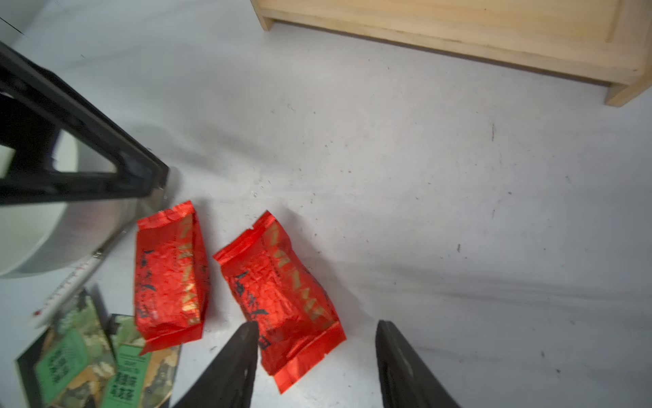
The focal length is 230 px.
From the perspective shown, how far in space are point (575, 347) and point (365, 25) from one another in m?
0.248

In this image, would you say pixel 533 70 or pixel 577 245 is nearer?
pixel 577 245

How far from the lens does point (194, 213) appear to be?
19.6 centimetres

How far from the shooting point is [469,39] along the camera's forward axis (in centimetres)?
16.8

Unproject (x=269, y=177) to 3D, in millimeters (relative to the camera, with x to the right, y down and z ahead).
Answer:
(-41, -22, 199)

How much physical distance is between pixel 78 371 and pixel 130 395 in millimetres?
56

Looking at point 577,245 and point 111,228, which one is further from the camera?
point 111,228

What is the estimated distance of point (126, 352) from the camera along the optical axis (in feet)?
0.602

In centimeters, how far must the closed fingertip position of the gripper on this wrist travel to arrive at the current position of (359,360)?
7.3

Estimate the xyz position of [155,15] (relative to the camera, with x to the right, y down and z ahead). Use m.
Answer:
(-0.219, -0.240, 0.310)

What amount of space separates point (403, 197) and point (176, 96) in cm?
26.1

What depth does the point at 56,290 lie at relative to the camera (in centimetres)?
20.8

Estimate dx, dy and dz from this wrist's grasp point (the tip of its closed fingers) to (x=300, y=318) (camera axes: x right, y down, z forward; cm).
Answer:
(-1.0, 1.2, 3.9)

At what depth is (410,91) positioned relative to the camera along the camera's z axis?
0.629 ft

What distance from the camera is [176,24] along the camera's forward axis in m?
0.293

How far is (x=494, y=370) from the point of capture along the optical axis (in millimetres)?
131

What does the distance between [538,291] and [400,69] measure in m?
0.181

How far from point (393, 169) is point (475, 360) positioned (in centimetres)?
12.4

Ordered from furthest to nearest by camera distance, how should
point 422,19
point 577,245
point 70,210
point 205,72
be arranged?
point 205,72, point 422,19, point 70,210, point 577,245

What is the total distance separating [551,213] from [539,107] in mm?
74

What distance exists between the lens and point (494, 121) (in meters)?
0.170

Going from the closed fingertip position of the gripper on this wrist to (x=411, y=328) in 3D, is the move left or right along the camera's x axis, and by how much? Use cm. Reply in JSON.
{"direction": "right", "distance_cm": 6.0}

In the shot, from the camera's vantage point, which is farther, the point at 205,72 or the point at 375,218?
the point at 205,72

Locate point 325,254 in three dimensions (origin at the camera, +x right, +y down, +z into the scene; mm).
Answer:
(6, 35, 170)

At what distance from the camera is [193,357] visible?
0.571ft

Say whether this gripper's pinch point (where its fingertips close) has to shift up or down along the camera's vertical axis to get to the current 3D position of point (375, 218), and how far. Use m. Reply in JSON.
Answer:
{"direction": "up", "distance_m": 0.041}

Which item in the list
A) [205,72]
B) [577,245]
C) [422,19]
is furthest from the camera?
[205,72]
